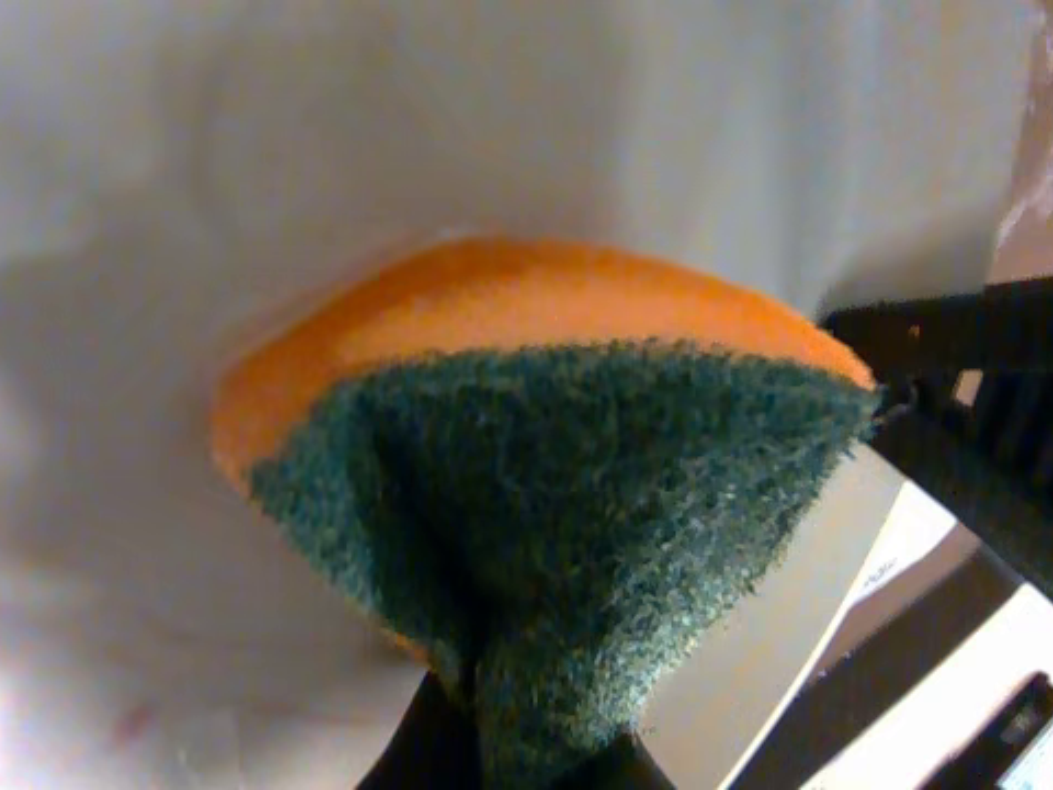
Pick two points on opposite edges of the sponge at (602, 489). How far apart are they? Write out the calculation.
Real span ≈ 5.0 cm
Edges: (410, 260), (712, 619)
Span in pixels = √((712 − 410)² + (619 − 260)²) = 469 px
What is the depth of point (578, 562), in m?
0.07
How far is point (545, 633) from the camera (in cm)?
6.9
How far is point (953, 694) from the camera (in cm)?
30.5
